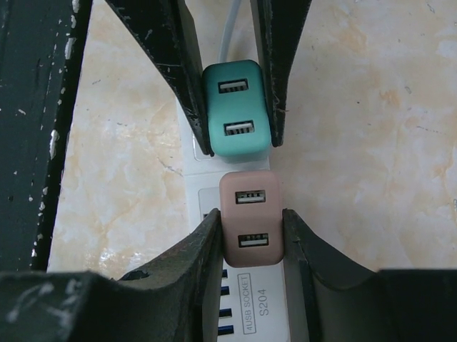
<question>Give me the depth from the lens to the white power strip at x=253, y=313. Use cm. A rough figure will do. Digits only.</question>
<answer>17</answer>
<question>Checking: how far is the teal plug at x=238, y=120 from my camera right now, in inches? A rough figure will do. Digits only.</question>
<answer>5</answer>
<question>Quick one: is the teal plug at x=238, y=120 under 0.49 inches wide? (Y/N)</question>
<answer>N</answer>
